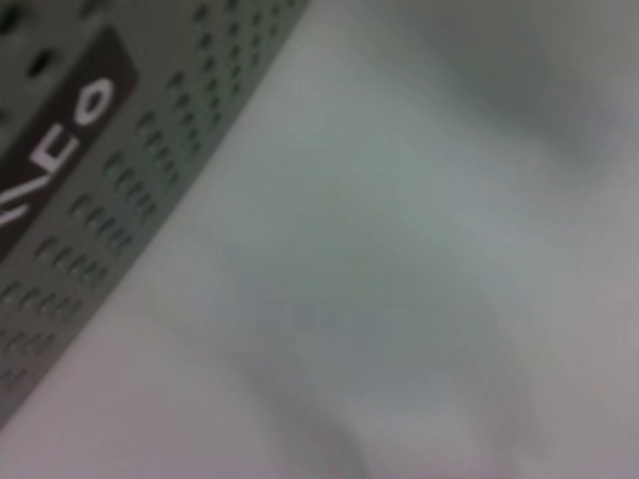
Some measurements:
Query: The spot at x=47, y=49 or the spot at x=445, y=90: which one is nearer the camera?
Result: the spot at x=47, y=49
Query: Measure how far the spot at x=316, y=392 and the spot at x=61, y=237 are from each other. Give it in m.
Result: 0.102 meters
Query: Along the viewing direction, how far away is the spot at x=172, y=87 (m)?
Result: 0.123 meters
Query: What depth does the camera see the spot at x=33, y=77 at (m)?
Result: 0.078 meters
Query: Of the spot at x=61, y=237 and the spot at x=316, y=392, which one is farther from the camera?
Result: the spot at x=316, y=392
Query: Where along the depth axis is the spot at x=482, y=130, counting from the camera (m)?
Result: 0.212 meters
Query: Measure the spot at x=172, y=87 to the spot at x=445, y=90, straight line. Give it in m.
Result: 0.119 meters
